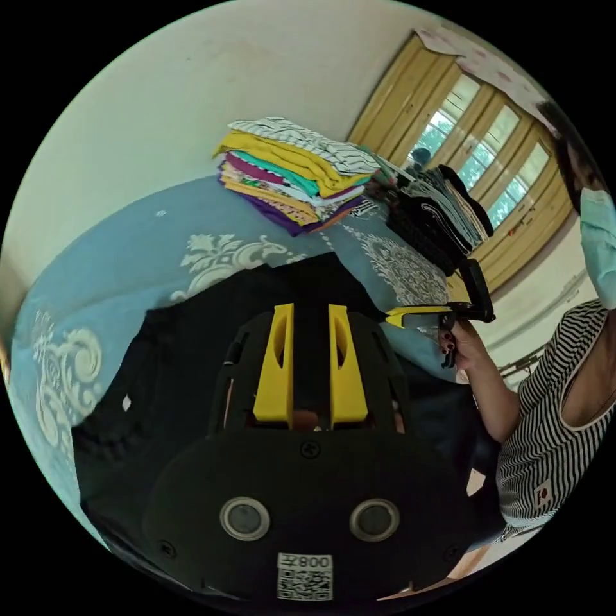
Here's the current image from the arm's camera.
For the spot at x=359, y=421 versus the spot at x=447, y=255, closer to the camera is the spot at x=359, y=421.
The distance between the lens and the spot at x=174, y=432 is 7.2 inches.
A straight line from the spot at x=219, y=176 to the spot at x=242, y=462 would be 32.7 inches long.
